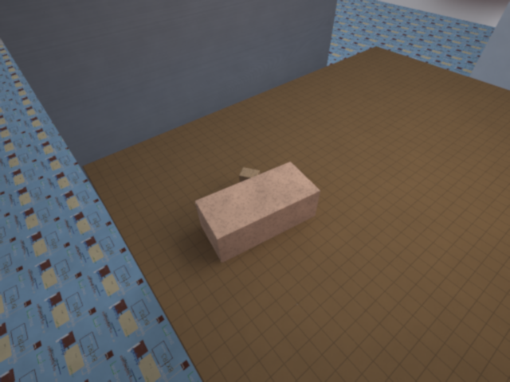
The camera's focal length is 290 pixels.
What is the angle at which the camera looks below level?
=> about 46 degrees
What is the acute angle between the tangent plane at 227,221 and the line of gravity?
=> about 90 degrees
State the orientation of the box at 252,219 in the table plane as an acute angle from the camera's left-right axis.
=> about 30 degrees
